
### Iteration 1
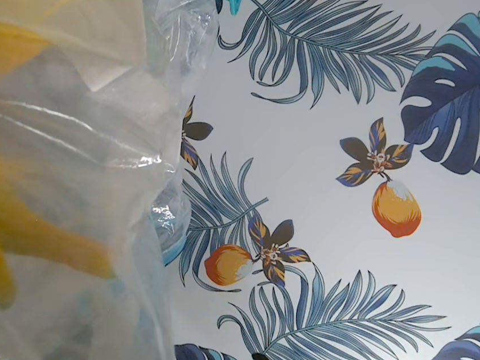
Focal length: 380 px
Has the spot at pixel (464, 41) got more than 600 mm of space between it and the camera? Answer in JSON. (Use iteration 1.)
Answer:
{"answer": true}

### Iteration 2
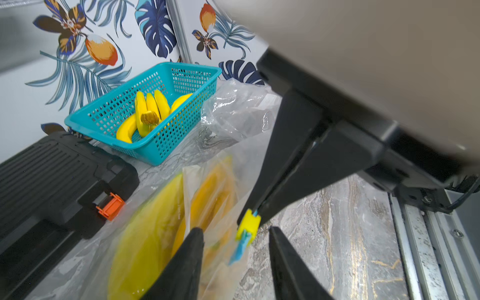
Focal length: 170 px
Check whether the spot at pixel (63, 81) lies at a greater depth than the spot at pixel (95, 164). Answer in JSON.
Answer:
{"answer": true}
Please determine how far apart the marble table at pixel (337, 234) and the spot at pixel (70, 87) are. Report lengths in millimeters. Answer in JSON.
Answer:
{"answer_mm": 696}
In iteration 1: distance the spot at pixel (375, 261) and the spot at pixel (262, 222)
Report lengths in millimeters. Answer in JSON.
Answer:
{"answer_mm": 200}
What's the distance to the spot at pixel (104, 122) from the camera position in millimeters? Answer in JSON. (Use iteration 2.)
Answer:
{"answer_mm": 466}
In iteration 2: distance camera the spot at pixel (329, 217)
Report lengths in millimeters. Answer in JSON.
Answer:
{"answer_mm": 296}
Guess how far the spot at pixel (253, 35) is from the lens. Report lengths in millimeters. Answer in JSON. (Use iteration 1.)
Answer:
{"answer_mm": 725}
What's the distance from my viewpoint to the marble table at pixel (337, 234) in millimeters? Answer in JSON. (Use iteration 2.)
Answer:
{"answer_mm": 277}
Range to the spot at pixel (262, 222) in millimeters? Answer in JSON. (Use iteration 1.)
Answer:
{"answer_mm": 736}
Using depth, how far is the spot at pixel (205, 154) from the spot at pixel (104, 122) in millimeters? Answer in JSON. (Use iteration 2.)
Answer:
{"answer_mm": 299}
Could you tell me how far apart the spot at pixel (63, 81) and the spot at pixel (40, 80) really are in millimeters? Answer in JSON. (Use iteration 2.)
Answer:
{"answer_mm": 43}
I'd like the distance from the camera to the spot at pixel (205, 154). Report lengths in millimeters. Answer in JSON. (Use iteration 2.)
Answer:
{"answer_mm": 424}
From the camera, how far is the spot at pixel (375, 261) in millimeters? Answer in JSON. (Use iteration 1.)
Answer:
{"answer_mm": 728}
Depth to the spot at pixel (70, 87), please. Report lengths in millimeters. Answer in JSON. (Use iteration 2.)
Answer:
{"answer_mm": 450}
